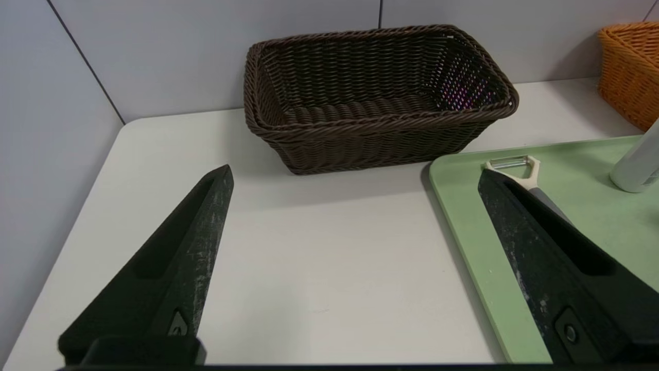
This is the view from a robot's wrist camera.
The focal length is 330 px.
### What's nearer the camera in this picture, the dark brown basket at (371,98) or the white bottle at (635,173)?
the white bottle

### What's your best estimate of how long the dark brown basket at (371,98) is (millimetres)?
about 295 millimetres

